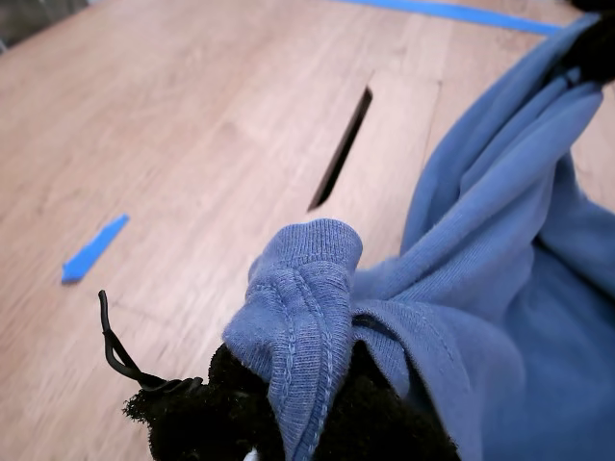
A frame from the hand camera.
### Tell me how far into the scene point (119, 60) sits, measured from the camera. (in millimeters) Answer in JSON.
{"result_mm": 449}

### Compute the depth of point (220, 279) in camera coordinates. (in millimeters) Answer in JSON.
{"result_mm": 256}

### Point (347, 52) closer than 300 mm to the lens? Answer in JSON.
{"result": false}

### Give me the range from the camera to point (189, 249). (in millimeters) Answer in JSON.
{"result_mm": 271}

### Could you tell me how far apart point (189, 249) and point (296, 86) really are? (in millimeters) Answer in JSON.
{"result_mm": 252}

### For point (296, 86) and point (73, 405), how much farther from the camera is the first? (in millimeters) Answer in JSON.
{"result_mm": 203}

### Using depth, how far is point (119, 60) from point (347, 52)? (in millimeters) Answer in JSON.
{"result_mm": 308}

